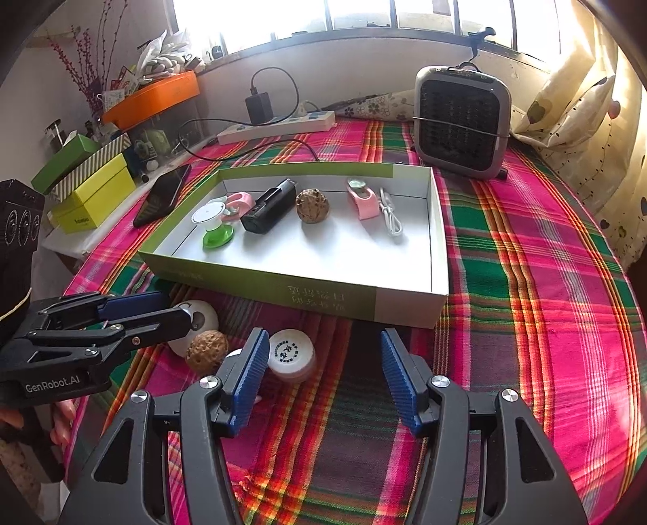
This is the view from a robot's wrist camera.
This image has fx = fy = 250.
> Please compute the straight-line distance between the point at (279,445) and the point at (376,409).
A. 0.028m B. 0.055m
B. 0.055m
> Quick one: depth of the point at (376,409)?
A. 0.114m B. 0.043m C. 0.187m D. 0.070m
A. 0.114m
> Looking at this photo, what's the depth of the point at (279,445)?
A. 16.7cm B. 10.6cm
B. 10.6cm
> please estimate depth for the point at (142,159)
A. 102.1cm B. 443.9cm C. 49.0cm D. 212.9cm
C. 49.0cm
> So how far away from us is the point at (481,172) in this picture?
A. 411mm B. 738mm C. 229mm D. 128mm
C. 229mm
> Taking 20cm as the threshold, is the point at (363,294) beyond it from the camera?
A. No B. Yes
A. No
